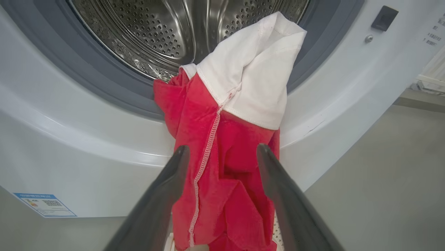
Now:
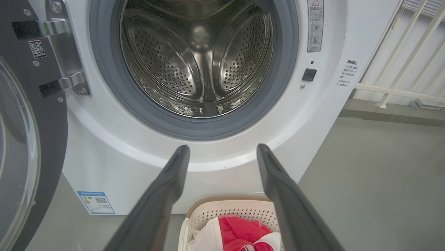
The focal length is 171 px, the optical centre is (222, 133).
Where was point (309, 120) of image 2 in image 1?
[362, 97]
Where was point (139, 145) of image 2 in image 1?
[92, 130]
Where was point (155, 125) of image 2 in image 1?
[115, 97]
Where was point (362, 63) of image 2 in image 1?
out of view
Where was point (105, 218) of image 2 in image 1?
[64, 222]
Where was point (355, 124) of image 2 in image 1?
hidden
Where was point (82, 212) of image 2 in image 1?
[33, 214]
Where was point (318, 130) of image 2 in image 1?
[371, 113]
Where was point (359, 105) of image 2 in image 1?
hidden
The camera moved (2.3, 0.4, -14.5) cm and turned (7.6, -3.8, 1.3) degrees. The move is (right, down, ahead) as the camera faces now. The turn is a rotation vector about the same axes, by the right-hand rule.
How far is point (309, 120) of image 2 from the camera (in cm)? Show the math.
Match in image 1: (362, 97)
Lens distortion: too large to triangulate
Estimated depth ≈ 37.6 cm
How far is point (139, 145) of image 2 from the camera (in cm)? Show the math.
Match in image 1: (92, 130)
Lens distortion: small
With the camera's turn undone = (92, 130) rotated by (-7.6, 3.8, -1.3) degrees = (108, 155)
Shift in x = 108 - 139 = -31 px
Pixels from centre = 108 - 222 = -114 px
Depth = (focal length × move right - pixels from centre × move ahead) / shift = (171 × 2.3 - (-114) × (-14.5)) / (-31) = (393.3 - 1653) / (-31) = -1259.7 / (-31) = 40.6 cm
